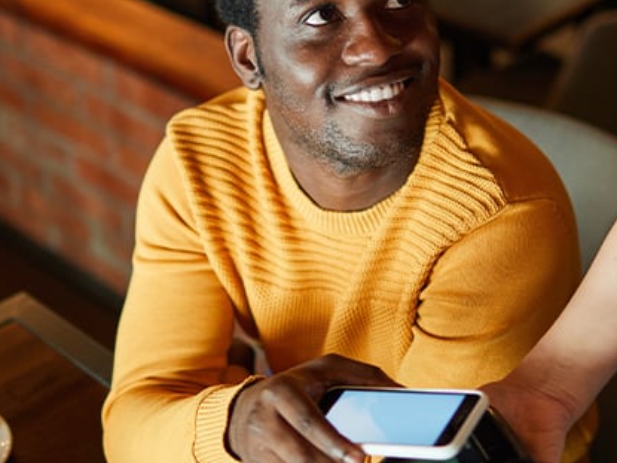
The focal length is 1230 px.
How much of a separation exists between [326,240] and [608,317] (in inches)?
15.4

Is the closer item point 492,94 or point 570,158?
point 570,158

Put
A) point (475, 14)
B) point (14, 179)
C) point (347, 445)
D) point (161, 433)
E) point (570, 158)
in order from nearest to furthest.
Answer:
point (347, 445) < point (161, 433) < point (570, 158) < point (475, 14) < point (14, 179)

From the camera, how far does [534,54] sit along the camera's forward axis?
9.69ft

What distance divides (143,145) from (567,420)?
155 centimetres

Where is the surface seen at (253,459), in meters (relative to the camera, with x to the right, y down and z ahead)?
(-0.05, 0.20, 1.07)

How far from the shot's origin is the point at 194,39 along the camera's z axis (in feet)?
7.56

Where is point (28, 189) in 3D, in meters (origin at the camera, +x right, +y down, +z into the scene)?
(-0.65, -0.10, 2.90)

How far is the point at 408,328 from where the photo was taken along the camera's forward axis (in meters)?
1.32

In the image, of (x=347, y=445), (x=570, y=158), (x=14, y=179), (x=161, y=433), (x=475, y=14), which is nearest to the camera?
(x=347, y=445)

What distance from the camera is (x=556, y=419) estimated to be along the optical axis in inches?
39.2

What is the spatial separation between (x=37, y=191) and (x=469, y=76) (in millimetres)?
1032

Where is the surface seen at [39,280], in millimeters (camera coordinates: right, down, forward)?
(-622, 114, 2895)

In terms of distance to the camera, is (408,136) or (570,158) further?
(570,158)

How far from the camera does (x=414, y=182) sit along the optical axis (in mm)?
1258

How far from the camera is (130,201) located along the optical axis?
8.40 ft

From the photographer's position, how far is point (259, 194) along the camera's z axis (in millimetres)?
1322

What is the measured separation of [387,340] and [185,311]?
0.22 m

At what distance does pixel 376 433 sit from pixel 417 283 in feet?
1.06

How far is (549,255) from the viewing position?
4.13ft

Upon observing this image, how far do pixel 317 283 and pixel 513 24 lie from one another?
1252 millimetres

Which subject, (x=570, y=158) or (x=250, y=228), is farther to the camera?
(x=570, y=158)

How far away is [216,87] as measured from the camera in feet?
6.96
